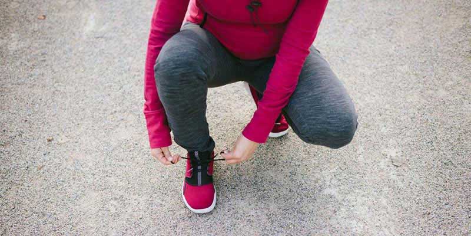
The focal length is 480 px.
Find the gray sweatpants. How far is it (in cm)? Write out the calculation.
Location: (221, 68)
Edges: (156, 72), (355, 112)
Apparent span = √((355 − 156)² + (112 − 72)²) = 203 px
Actual span ≈ 53.1 cm
Distance from the camera = focal length × actual span / apparent span = 480 × 53.1 / 203 = 125.6 cm
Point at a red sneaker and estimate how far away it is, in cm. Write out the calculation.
Location: (199, 182)
Edges: (199, 151), (199, 213)
Apparent span = 213 − 151 = 62 px
Actual span ≈ 17.9 cm
Distance from the camera = focal length × actual span / apparent span = 480 × 17.9 / 62 = 138.6 cm
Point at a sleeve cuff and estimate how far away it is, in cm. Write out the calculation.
Location: (158, 129)
Edges: (153, 111), (162, 147)
Apparent span = √((162 − 153)² + (147 − 111)²) = 37 px
Actual span ≈ 9.9 cm
Distance from the camera = focal length × actual span / apparent span = 480 × 9.9 / 37 = 128.4 cm
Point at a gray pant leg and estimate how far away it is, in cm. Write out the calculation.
Location: (192, 82)
Edges: (187, 149), (195, 24)
Apparent span = √((195 − 187)² + (149 − 24)²) = 125 px
Actual span ≈ 31.9 cm
Distance from the camera = focal length × actual span / apparent span = 480 × 31.9 / 125 = 122.5 cm
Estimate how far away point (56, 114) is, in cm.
166.1
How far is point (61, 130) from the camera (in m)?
1.61
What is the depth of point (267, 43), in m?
1.28
